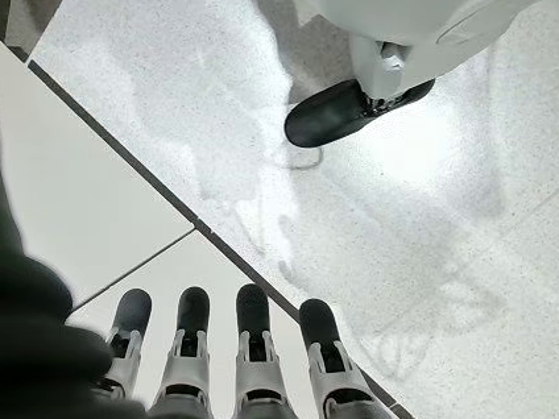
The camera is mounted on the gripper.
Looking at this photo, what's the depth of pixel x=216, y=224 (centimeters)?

60.4

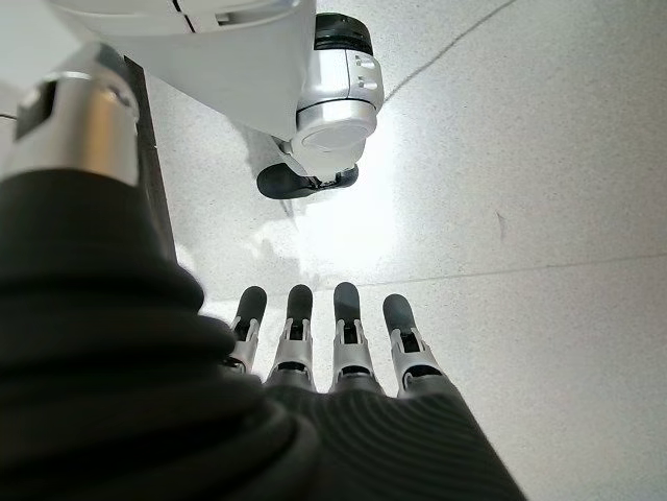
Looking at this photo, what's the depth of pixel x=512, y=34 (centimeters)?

55.2

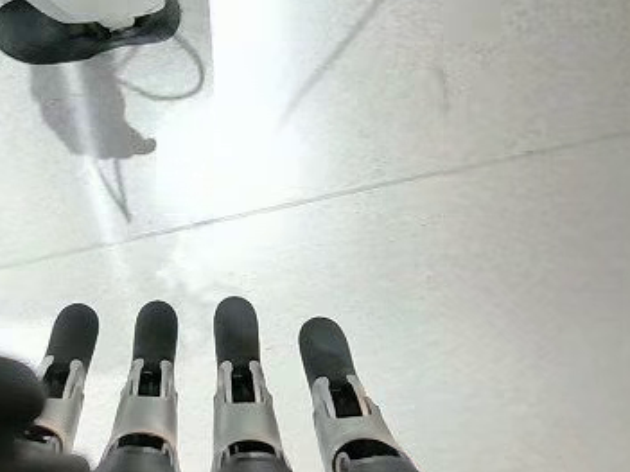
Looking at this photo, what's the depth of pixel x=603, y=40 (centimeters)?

68.8

